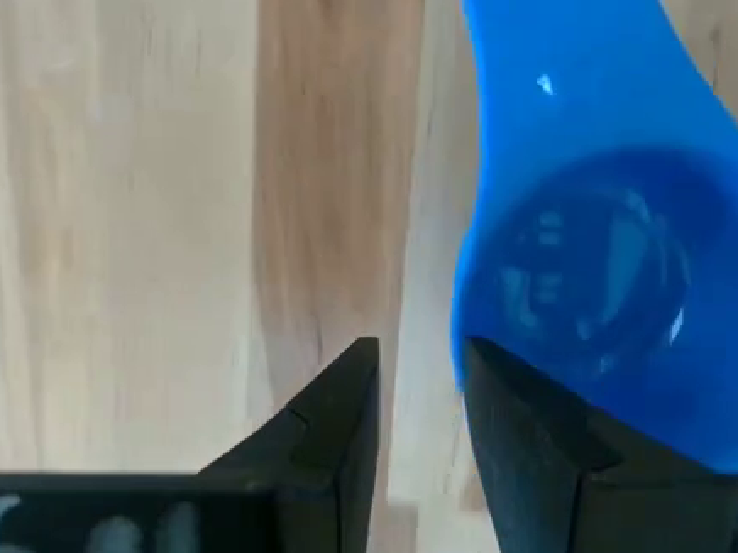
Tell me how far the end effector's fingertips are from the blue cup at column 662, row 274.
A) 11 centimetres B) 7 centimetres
B
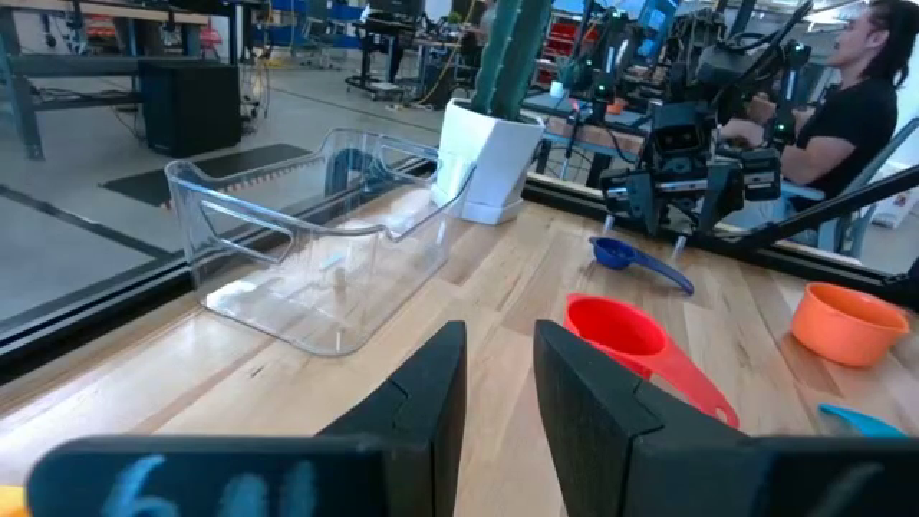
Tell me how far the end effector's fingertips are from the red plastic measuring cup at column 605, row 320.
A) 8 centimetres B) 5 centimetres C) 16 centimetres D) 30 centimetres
D
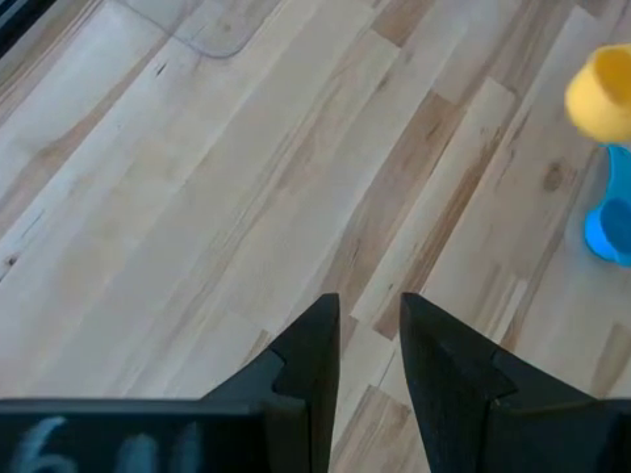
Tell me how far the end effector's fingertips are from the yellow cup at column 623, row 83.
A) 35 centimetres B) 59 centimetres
A
